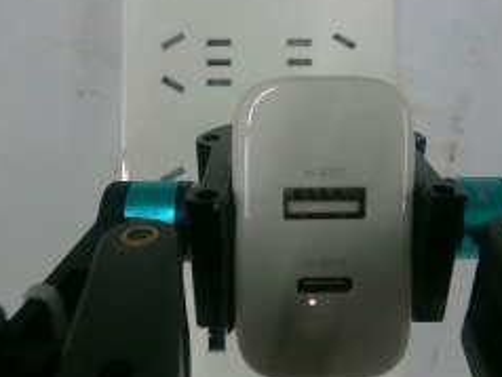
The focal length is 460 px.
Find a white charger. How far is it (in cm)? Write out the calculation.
Position in the image: (321, 127)
Edges: (237, 228), (410, 228)
Apparent size = 410 - 237 = 173 px
True size ≈ 3.4 cm
Depth = focal length × true size / apparent size = 460 × 3.4 / 173 = 9.0 cm
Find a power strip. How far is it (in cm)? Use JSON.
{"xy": [252, 9], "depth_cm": 14.5}
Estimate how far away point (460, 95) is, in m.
0.176
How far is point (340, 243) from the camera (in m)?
0.090
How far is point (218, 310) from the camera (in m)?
0.092
